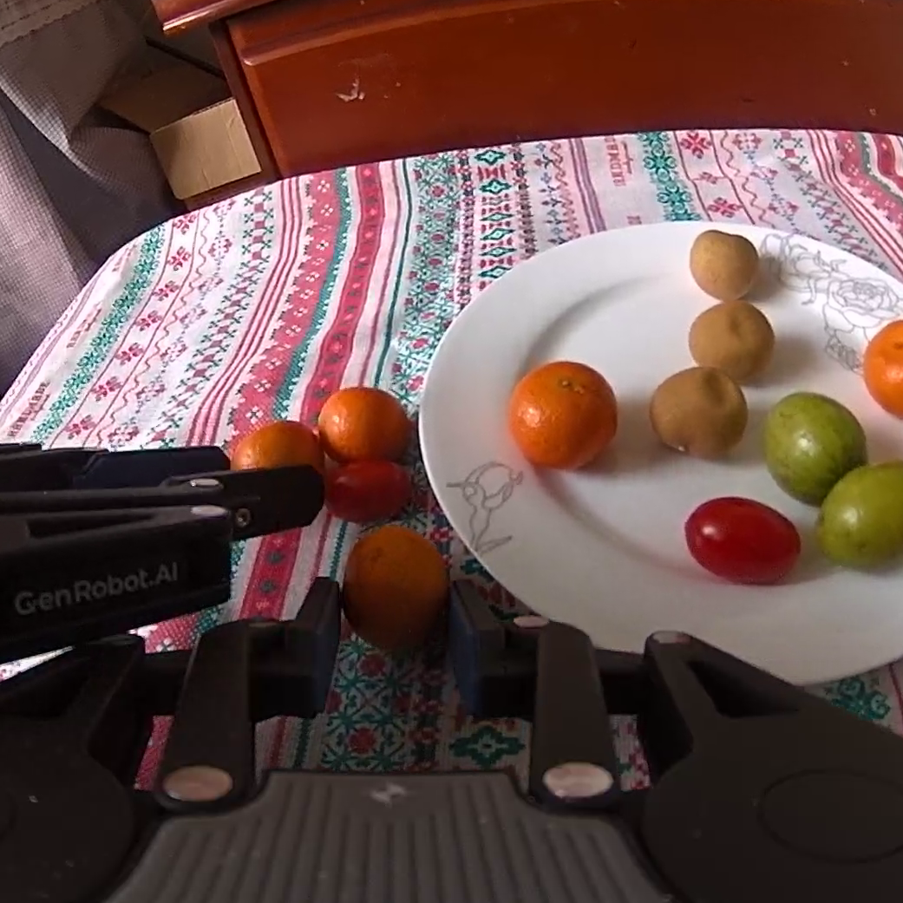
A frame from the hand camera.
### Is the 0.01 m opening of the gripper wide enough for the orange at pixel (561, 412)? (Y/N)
N

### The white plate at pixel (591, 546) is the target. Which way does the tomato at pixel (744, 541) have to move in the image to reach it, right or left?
left

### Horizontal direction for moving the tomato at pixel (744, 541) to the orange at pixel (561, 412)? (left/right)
left

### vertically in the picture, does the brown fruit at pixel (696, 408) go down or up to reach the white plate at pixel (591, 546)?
down

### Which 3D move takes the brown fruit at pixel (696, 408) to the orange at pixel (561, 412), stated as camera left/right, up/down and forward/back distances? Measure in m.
left: 0.039 / down: 0.001 / forward: 0.007

